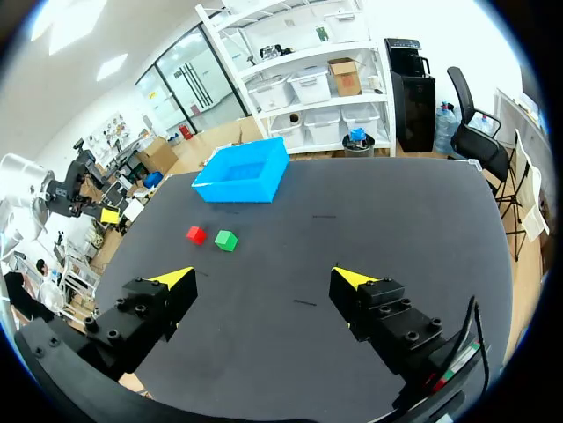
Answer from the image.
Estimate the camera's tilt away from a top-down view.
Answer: approx. 44°
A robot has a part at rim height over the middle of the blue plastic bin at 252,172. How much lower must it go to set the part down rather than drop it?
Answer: approx. 2.7 inches
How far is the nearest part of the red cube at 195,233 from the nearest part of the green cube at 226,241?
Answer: approx. 2.5 inches
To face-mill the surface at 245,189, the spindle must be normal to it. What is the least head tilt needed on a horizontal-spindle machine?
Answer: approx. 2°
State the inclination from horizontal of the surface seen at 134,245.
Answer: approx. 0°
